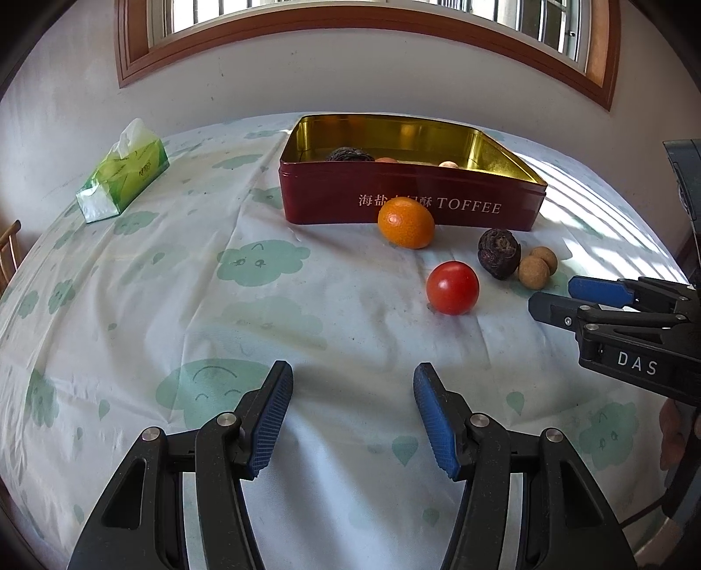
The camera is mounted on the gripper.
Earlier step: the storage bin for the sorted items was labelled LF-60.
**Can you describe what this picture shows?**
Black gripper jaws with blue pads reach over a table with a cloud-patterned cloth, where small round items sit near an open metal tin and a pack of tissues, while another gripper comes in from the right.

**what is distance between the dark wrinkled fruit at column 498, row 253 and the point at column 452, row 287**
Roughly 0.061m.

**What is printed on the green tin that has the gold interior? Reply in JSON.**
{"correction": "The tin with the gold interior is dark red on the outside, not green.", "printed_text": "Chinese characters and the word TOFFEE"}

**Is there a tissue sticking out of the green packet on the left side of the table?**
Yes, a white tissue is sticking out of the top of the packet.

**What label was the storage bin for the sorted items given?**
The storage bin was labelled LF-60.

